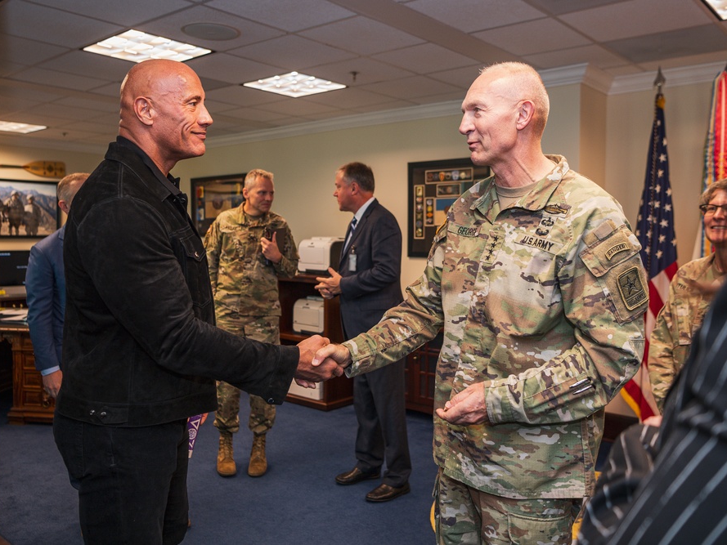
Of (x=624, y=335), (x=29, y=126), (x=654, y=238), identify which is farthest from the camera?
(x=29, y=126)

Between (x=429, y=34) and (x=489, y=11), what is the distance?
485 millimetres

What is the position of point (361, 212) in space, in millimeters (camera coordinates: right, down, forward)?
(-11, -367, 3944)

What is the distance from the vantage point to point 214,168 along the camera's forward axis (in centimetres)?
826

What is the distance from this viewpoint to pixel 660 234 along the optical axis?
462 centimetres

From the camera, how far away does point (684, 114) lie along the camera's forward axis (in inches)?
193

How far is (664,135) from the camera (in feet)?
15.3

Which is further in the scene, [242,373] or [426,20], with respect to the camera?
[426,20]

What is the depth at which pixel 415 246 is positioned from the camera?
244 inches

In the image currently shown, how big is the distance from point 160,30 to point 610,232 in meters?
3.33

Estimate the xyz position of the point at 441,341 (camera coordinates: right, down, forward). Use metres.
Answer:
(0.64, 0.57, 5.30)

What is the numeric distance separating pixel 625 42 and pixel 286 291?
3444 millimetres

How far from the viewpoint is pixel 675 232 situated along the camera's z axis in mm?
4770

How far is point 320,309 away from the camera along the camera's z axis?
18.1 feet

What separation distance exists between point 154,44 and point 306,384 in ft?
10.5

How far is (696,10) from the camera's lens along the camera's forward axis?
141 inches

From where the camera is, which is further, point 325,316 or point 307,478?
point 325,316

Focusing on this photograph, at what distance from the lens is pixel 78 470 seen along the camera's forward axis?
62.8 inches

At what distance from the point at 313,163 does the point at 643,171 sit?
3.41m

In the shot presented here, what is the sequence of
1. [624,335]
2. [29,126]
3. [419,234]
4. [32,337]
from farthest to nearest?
[29,126]
[419,234]
[32,337]
[624,335]

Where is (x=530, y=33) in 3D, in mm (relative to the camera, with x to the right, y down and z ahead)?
(1028, -1478, 3980)

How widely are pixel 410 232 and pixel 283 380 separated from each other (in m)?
4.62

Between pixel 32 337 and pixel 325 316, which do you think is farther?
pixel 325 316
